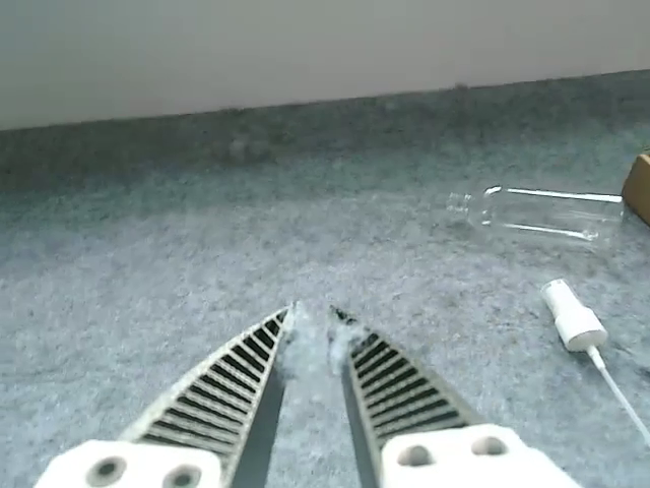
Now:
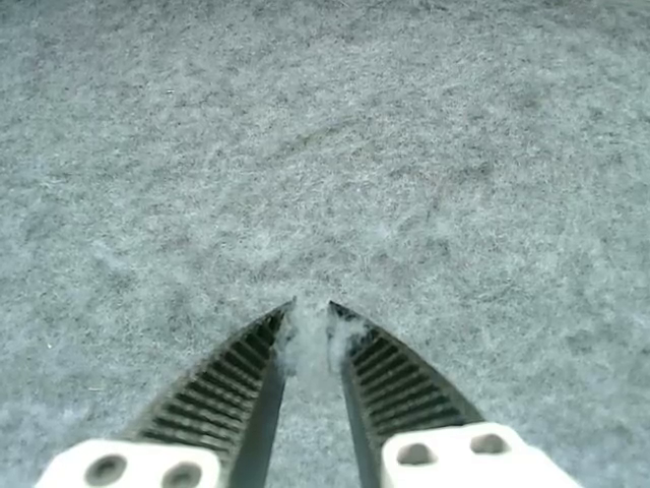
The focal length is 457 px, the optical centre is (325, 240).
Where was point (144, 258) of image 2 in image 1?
hidden
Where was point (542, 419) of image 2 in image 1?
out of view
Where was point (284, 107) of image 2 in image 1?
hidden
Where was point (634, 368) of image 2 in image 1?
out of view
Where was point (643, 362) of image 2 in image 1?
out of view
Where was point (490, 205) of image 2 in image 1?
hidden
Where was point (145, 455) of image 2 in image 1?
on the gripper
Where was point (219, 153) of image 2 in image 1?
hidden
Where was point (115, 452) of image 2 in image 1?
on the gripper
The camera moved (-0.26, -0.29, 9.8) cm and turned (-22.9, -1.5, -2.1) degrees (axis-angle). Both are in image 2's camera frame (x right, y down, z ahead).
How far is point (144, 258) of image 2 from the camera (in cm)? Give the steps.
Same point in image 1: hidden, so can't triangulate
Estimated depth ≈ 18.3 cm
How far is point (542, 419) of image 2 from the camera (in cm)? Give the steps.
Same point in image 1: out of view, so can't triangulate
Estimated depth ≈ 15.1 cm
